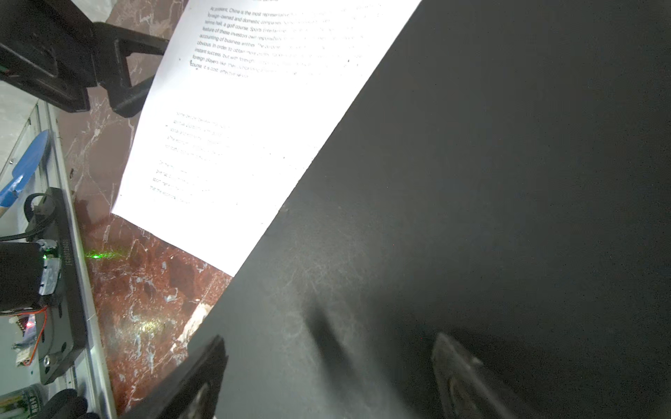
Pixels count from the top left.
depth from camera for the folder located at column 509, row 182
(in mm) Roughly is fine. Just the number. 93
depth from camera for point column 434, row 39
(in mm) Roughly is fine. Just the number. 113
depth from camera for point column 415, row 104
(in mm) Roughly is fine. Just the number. 113
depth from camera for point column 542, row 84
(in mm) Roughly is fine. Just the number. 92
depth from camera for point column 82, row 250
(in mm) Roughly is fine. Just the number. 251
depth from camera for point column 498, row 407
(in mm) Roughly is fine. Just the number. 60
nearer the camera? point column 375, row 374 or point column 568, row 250 point column 568, row 250
